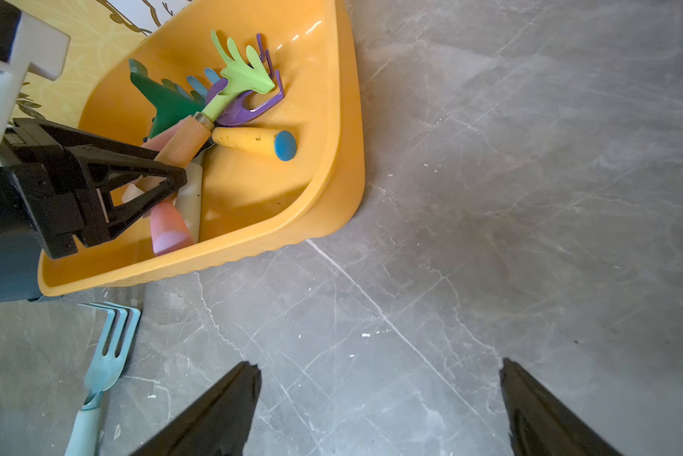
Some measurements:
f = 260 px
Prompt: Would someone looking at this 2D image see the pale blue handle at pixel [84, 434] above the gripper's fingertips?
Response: No.

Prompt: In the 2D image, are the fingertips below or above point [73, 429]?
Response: Above.

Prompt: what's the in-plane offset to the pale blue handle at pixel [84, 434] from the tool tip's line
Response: Left 11.6 in, down 8.1 in.

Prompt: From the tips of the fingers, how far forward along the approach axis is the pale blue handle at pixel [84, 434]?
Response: Roughly 3.3 in.

